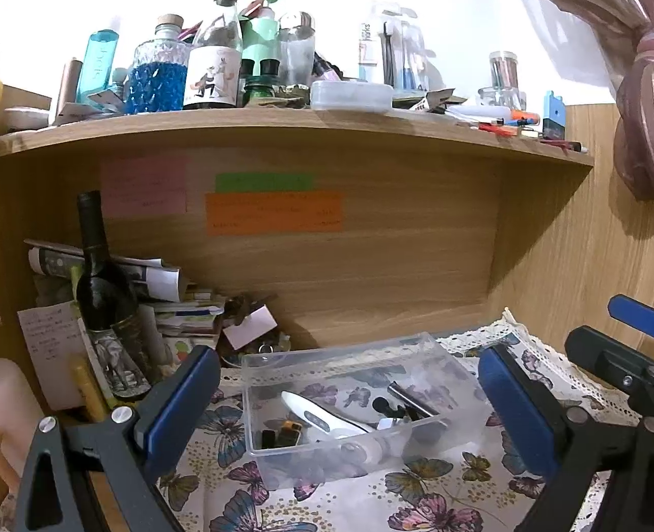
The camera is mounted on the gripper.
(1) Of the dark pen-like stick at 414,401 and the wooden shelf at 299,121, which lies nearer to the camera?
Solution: The wooden shelf.
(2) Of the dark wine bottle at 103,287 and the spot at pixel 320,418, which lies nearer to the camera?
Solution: The dark wine bottle at 103,287.
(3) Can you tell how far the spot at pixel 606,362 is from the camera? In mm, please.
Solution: 89 mm.
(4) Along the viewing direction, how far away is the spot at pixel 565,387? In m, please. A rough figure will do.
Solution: 0.36 m.
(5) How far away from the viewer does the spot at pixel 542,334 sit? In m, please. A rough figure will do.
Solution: 0.44 m.
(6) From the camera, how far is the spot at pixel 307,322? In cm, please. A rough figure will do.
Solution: 52 cm.
